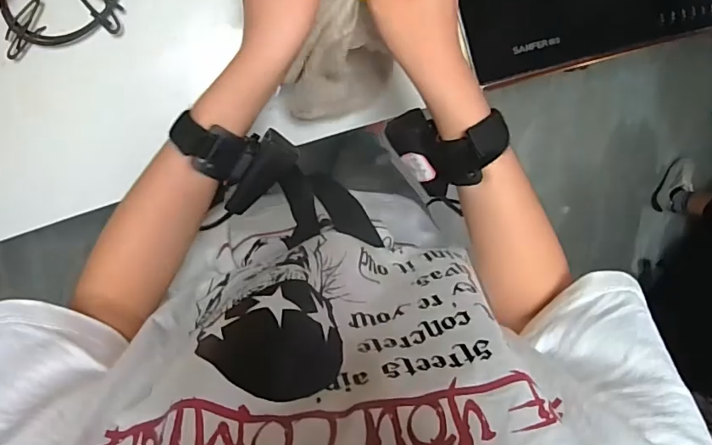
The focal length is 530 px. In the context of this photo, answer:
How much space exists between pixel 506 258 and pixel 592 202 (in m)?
1.340

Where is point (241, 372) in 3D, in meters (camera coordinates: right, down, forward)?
(-0.054, 0.072, 0.239)

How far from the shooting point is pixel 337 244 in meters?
0.356

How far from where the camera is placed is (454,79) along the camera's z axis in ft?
1.120

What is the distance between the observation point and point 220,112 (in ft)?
1.155

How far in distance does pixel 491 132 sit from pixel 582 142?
1305 millimetres

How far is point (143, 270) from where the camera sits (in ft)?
1.115

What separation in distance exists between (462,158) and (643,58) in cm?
152.0

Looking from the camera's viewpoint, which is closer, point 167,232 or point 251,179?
point 167,232

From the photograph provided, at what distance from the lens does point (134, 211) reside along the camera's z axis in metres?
0.339

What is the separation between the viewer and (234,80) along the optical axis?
0.351m

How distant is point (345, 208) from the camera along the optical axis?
0.482 m

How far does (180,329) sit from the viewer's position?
336 mm

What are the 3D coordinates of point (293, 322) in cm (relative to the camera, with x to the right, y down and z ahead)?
(-3.4, 5.5, 28.6)

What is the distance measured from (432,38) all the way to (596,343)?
0.737 feet

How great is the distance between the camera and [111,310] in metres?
0.339

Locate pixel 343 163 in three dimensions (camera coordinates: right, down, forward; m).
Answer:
(-0.022, -0.100, 0.884)

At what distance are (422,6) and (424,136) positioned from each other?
4.27 inches

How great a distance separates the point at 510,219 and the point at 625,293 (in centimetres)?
10.1
